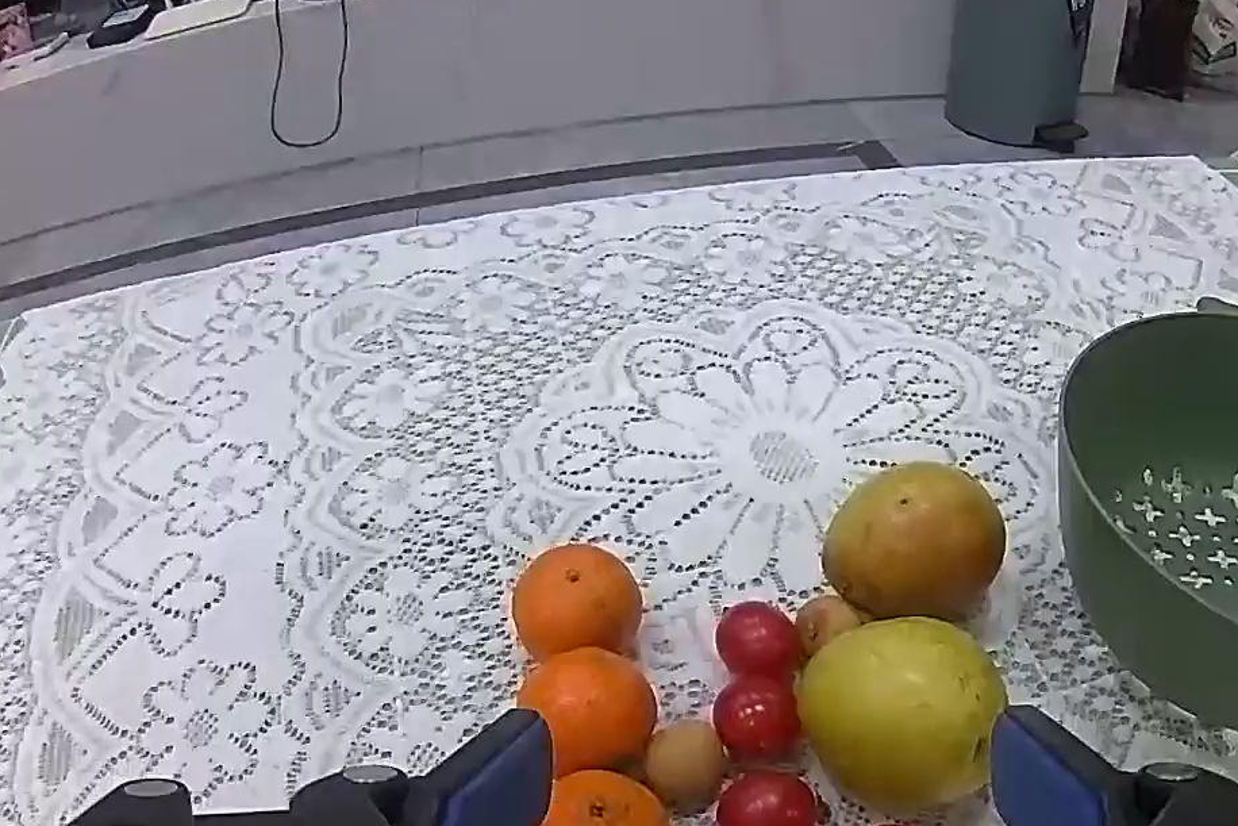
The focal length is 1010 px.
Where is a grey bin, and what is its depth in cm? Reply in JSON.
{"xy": [1023, 7], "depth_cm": 156.2}
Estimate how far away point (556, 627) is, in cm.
34.7
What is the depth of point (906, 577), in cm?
35.5
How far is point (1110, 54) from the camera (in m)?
1.911
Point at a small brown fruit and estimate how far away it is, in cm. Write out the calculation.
Position in the image: (685, 764)
Edge pixels: (684, 722), (684, 813)
Size in pixels = 813 - 722 = 91 px
Real size: about 3.1 cm
Distance = focal length * real size / size in pixels = 1010 * 3.1 / 91 = 34.4 cm
